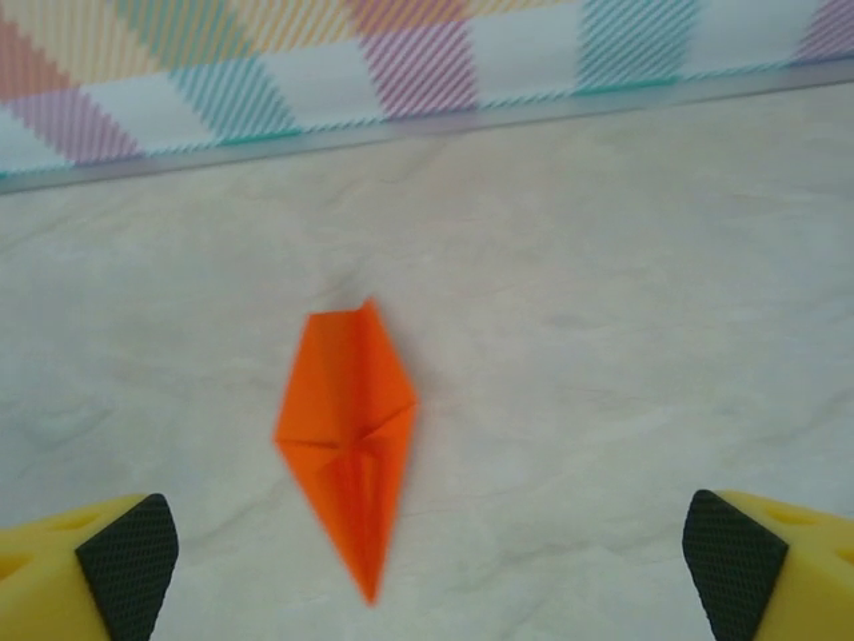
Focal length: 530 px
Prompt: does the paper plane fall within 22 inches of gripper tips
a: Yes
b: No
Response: a: Yes

